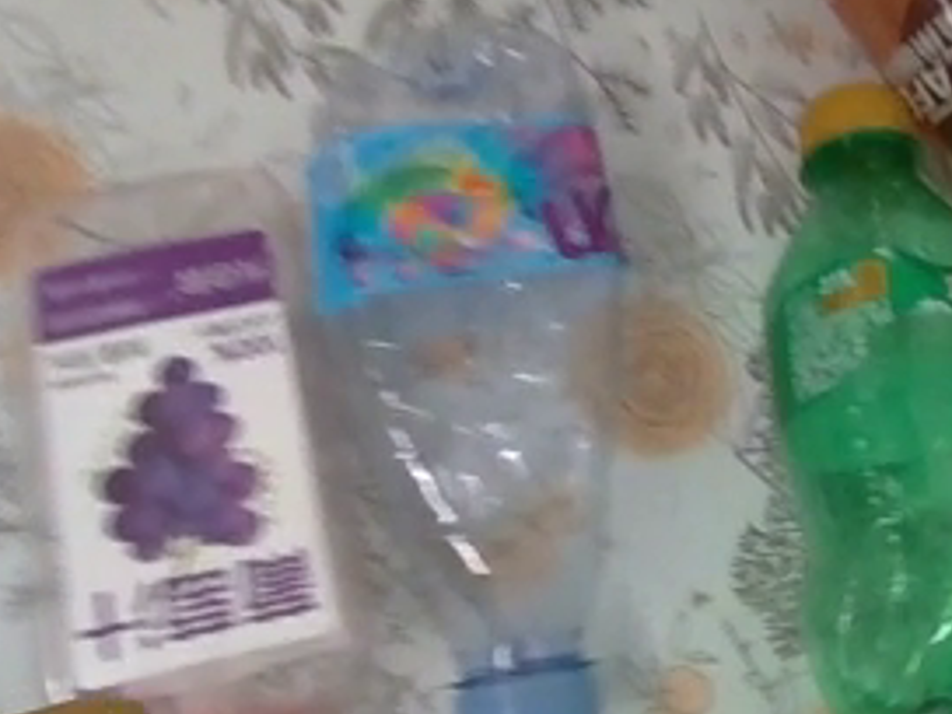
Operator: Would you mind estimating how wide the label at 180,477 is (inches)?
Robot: 2.1in
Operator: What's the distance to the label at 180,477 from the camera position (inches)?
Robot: 11.4in
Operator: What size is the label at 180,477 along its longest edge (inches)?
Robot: 3.5in
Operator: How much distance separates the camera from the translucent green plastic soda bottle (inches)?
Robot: 11.0in
